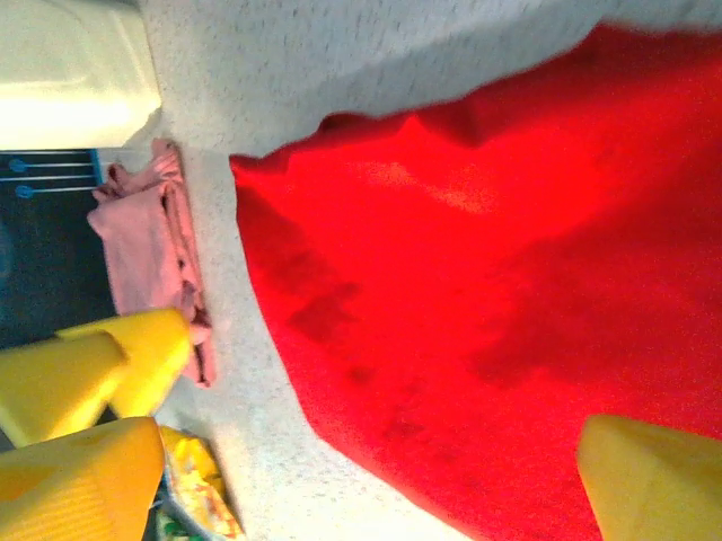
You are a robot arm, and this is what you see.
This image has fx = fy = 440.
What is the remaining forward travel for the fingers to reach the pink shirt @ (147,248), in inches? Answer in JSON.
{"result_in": 14.2}
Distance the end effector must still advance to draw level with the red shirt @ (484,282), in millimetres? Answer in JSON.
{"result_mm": 92}
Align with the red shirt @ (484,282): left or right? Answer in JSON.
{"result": "right"}
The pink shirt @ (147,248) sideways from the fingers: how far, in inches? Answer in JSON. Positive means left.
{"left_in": 9.1}
